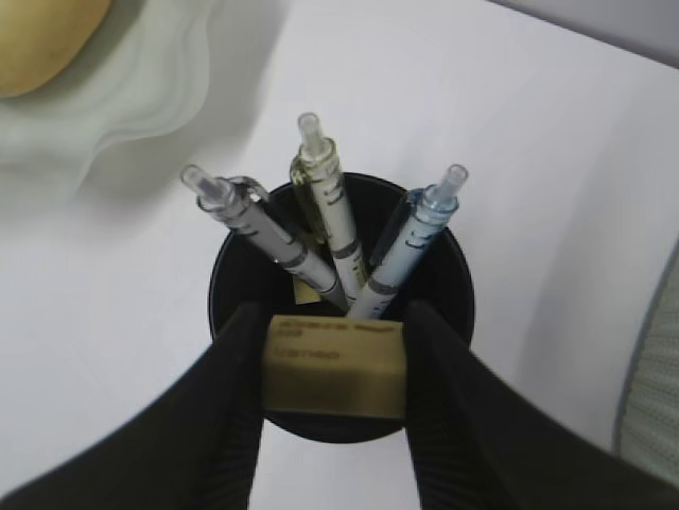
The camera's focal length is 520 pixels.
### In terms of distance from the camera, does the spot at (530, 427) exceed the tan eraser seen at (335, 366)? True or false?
false

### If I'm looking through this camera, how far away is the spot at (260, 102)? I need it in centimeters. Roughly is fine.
around 27 cm

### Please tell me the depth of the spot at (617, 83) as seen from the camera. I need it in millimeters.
around 261 mm

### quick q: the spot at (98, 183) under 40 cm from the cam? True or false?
true

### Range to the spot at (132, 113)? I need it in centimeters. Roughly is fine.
around 27 cm

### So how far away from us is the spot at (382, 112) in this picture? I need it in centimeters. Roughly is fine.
around 26 cm

